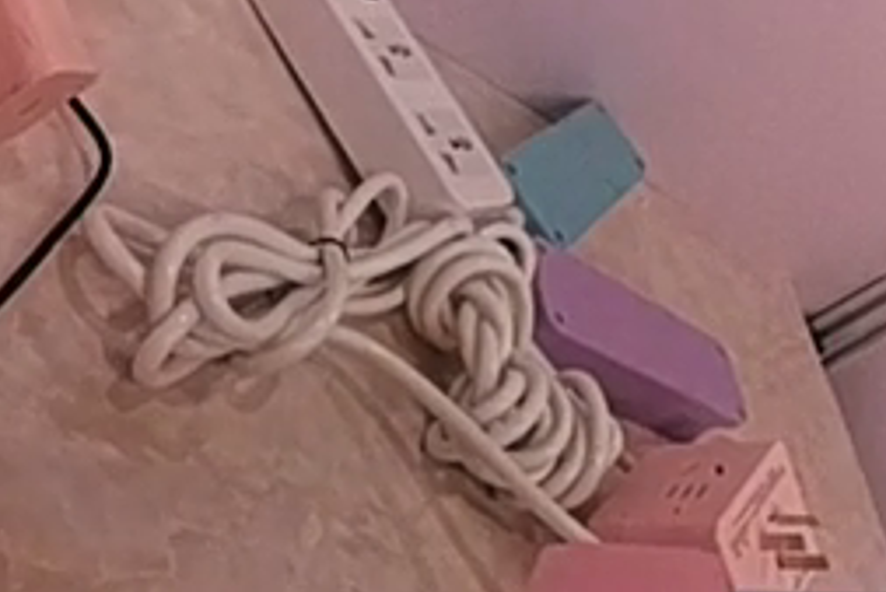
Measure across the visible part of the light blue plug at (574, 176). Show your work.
Actual span ≈ 5.1 cm
Opposite edges: (543, 130), (601, 217)
Span in the image = √((601 − 543)² + (217 − 130)²) = 105 px
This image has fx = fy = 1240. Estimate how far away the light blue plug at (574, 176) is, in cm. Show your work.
Depth = focal length × actual span / span in the image = 1240 × 5.1 / 105 = 60.2 cm
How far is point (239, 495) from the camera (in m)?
0.362
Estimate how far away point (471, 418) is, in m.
0.429
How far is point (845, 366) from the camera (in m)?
0.939
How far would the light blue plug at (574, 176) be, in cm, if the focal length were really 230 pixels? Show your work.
Depth = focal length × actual span / span in the image = 230 × 5.1 / 105 = 11.2 cm
